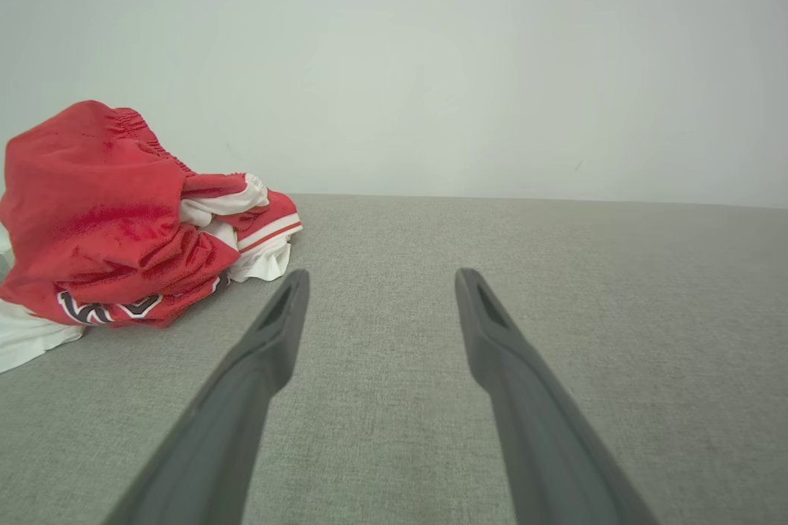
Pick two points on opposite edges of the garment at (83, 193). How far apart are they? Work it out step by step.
Real size ≈ 14.9 cm
Edge pixels: (59, 113), (122, 324)
Size in pixels = sqrt((122 - 59)^2 + (324 - 113)^2) = 220 px
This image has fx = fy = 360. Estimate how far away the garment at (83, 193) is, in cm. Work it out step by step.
Depth = focal length * real size / size in pixels = 360 * 14.9 / 220 = 24.4 cm
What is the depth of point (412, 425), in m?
0.199
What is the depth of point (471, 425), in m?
0.197
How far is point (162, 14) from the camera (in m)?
0.539
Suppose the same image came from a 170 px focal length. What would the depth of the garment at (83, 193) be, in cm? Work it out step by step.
Depth = focal length * real size / size in pixels = 170 * 14.9 / 220 = 11.5 cm
